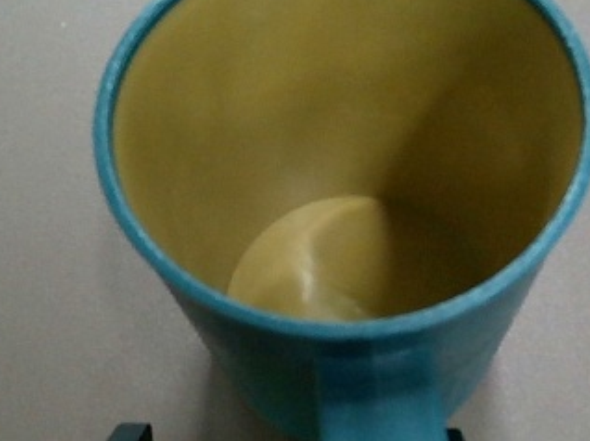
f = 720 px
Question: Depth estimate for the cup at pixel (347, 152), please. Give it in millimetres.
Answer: 194

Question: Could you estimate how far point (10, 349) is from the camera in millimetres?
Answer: 204

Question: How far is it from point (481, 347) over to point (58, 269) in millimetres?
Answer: 134

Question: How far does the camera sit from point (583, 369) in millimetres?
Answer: 186

